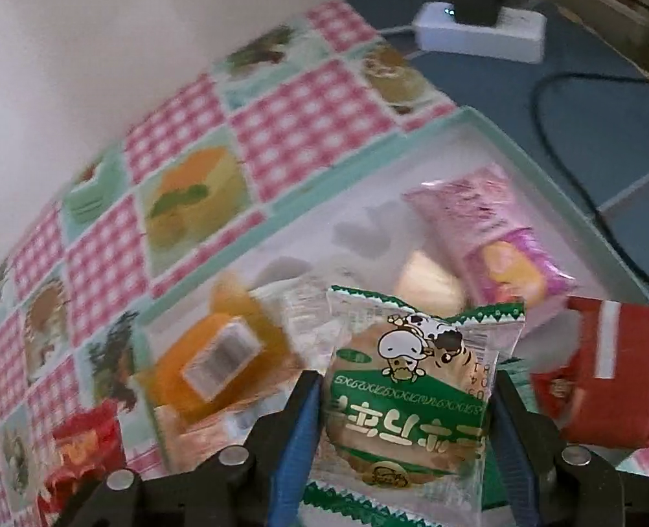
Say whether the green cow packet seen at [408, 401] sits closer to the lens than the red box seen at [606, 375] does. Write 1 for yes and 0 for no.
1
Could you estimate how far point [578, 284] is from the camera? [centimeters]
Approximately 19.9 centimeters
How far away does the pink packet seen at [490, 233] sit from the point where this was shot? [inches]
Approximately 7.7 inches
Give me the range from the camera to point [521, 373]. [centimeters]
Approximately 17.1 centimeters
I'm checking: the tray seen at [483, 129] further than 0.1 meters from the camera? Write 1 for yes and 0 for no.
1
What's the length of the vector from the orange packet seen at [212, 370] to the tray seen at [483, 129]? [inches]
Approximately 9.1 inches
